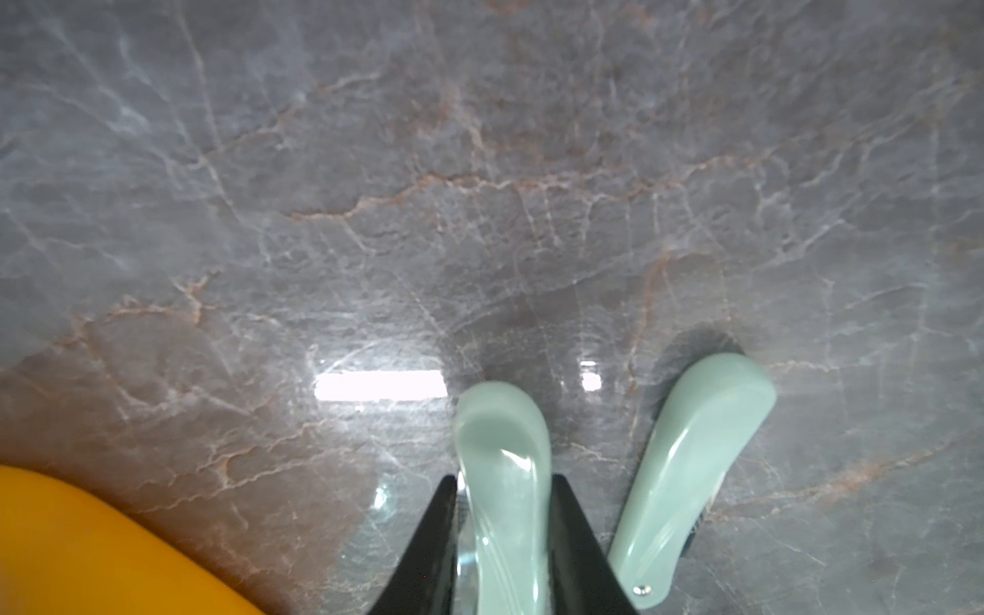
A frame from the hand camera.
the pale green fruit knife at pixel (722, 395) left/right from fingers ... 5.4 centimeters to the right.
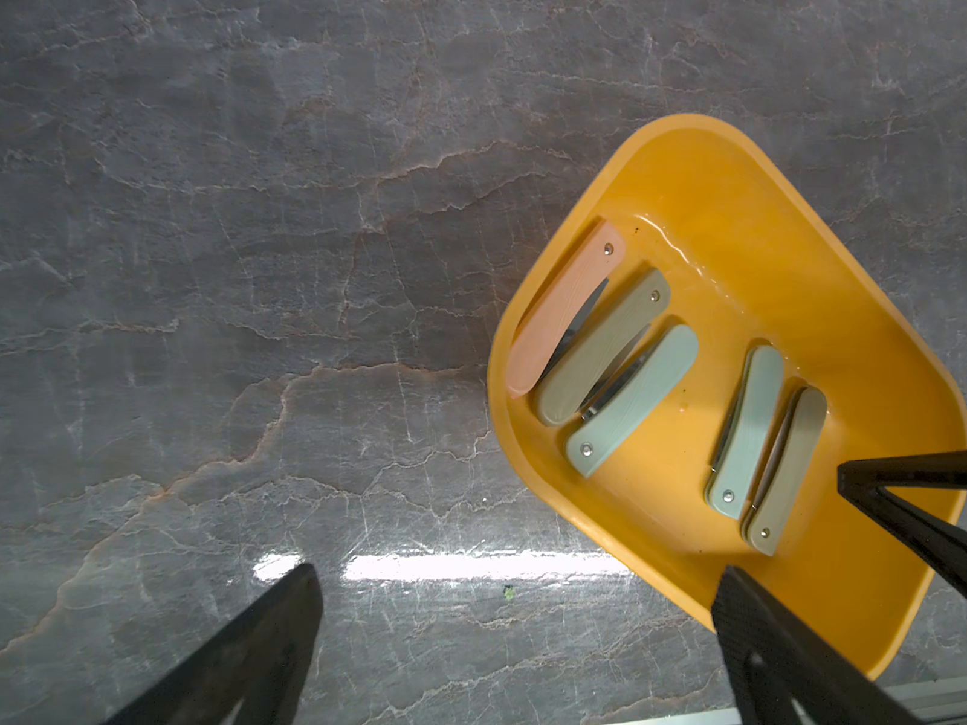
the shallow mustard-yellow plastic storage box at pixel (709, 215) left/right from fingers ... 10.5 centimeters to the right.
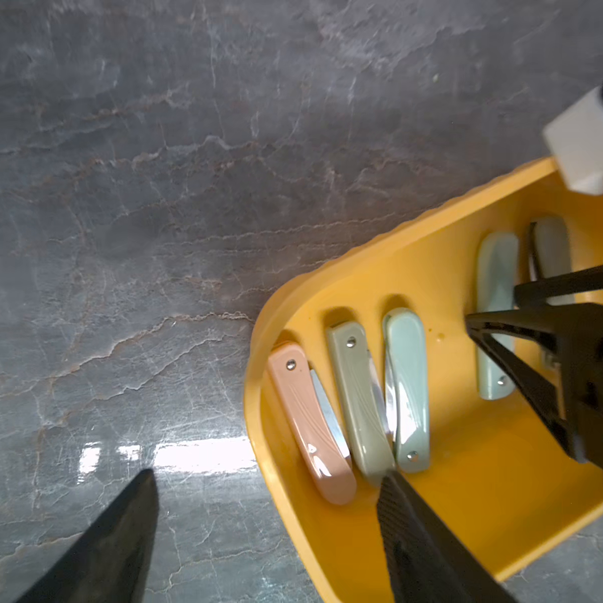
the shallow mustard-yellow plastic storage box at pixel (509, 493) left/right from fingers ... 13.4 centimeters to the right.
